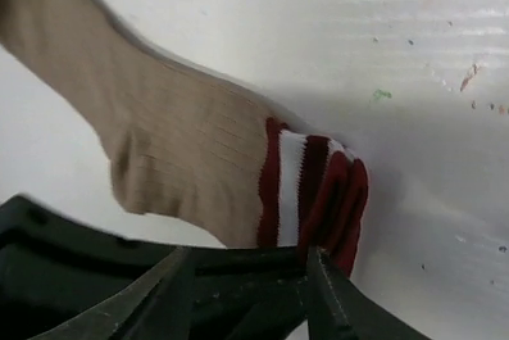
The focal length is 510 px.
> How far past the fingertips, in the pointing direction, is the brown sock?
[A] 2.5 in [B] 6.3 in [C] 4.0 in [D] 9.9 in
[C]
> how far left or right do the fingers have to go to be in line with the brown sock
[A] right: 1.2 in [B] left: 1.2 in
[B]
